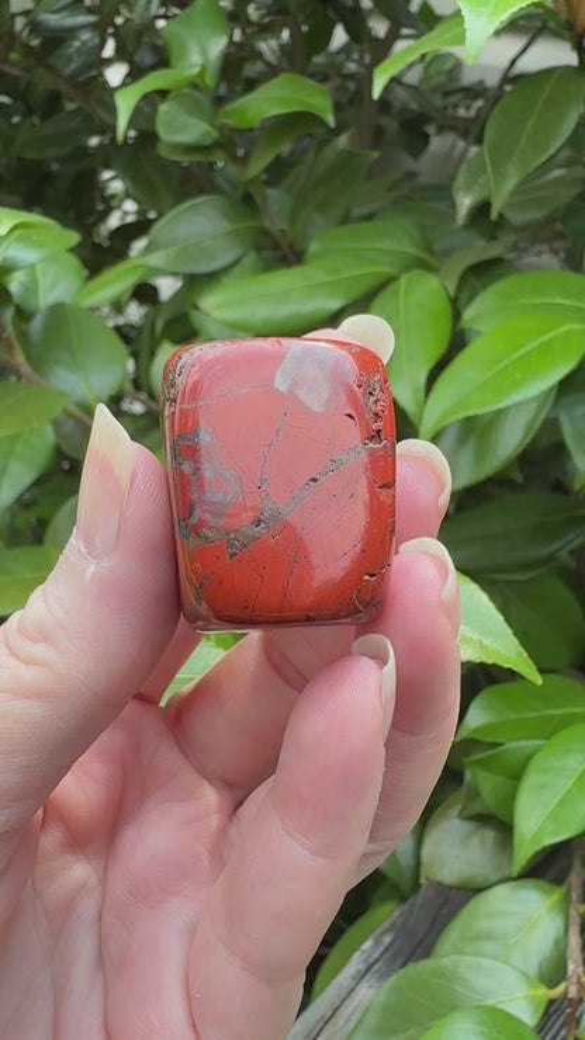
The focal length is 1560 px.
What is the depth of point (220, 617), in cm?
33.9
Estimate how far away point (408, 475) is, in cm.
39.1
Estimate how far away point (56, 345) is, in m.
0.534
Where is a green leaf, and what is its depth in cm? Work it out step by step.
Pixel: (293, 294)
Edges: (208, 314), (387, 273)
Apparent span = sqrt((387 - 208)^2 + (314 - 273)^2) = 184 px
True span ≈ 6.0 cm
Distance = focal length * true span / apparent span = 1560 * 6.0 / 184 = 50.9 cm
